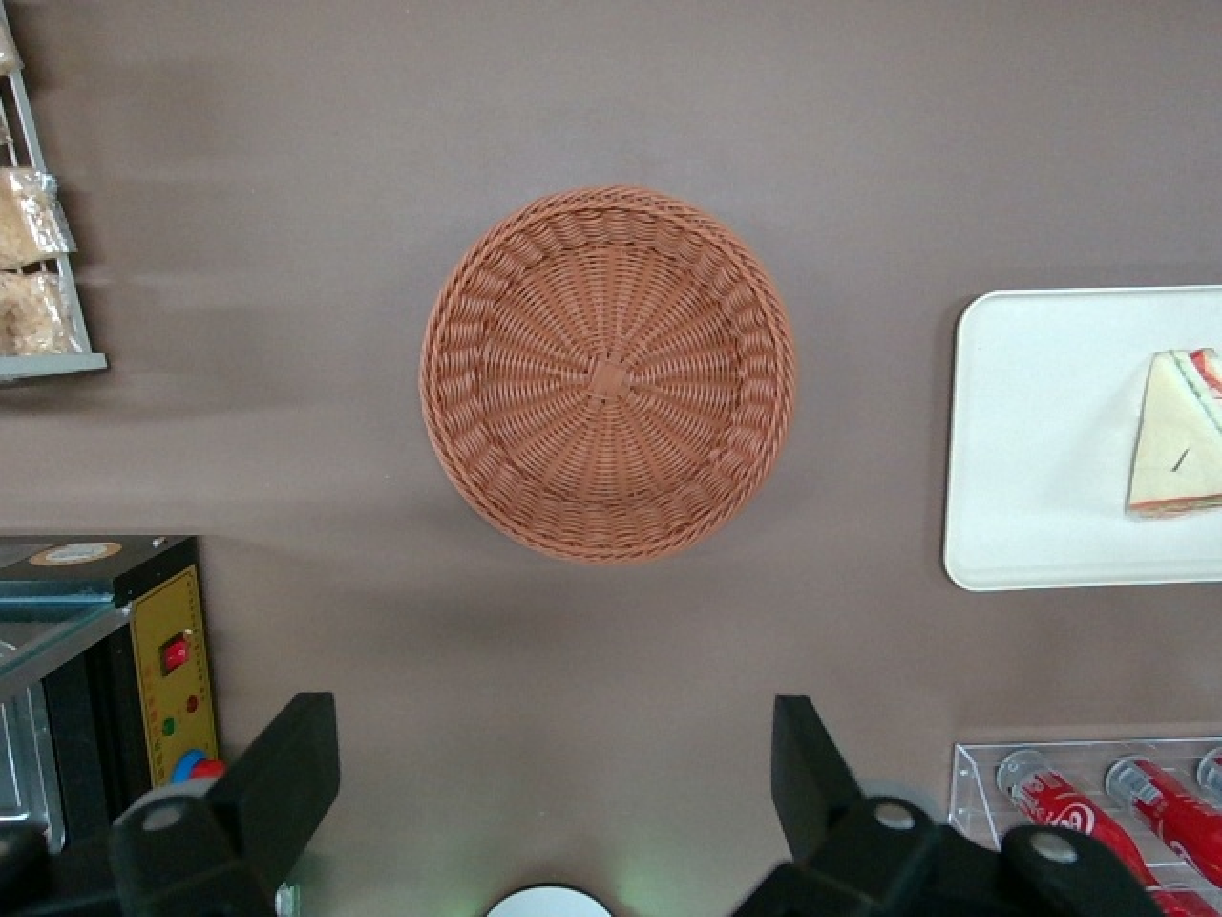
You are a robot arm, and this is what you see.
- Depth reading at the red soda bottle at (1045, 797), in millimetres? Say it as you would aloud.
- six hundred fifty-five millimetres
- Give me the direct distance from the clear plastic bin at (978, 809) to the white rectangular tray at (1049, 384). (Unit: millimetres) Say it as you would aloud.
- four hundred twelve millimetres
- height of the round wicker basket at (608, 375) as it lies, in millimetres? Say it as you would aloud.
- fifty-nine millimetres
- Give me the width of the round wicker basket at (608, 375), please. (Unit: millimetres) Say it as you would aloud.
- two hundred eighty-seven millimetres
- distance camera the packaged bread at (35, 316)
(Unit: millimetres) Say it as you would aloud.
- five hundred seventy-three millimetres
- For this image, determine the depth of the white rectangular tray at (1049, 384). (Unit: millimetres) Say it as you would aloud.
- six hundred thirty-nine millimetres
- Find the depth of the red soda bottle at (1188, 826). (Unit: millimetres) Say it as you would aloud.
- six hundred thirty-one millimetres
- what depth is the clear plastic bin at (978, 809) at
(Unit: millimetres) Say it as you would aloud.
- seven hundred sixteen millimetres
